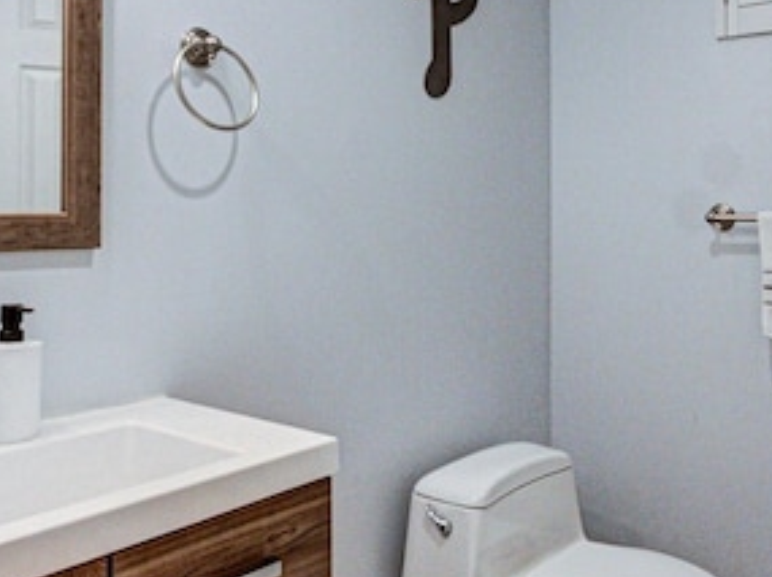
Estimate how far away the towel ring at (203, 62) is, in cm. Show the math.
Edge pixels: (214, 33), (214, 131)
Physical span ≈ 18.2 cm
Apparent span = 131 − 33 = 98 px
Focal length ≈ 870 px
Depth = focal length × physical span ÷ apparent span = 870 × 18.2 ÷ 98 = 161.6 cm
